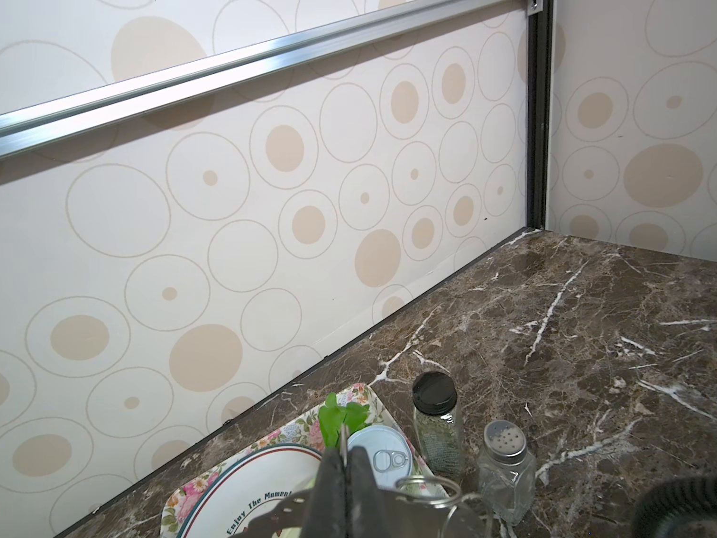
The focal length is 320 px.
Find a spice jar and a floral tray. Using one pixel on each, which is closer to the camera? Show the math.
Spice jar: pixel (436, 424), depth ≈ 30.8 cm
Floral tray: pixel (187, 493), depth ≈ 40.5 cm
Comparison: 30.8 < 40.5
Answer: spice jar
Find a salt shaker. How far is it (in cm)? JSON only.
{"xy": [507, 468], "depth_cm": 26.4}
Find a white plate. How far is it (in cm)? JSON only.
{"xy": [265, 488], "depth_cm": 37.8}
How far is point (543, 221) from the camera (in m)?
0.763
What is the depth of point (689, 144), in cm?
51.0
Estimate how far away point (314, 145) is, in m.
0.480
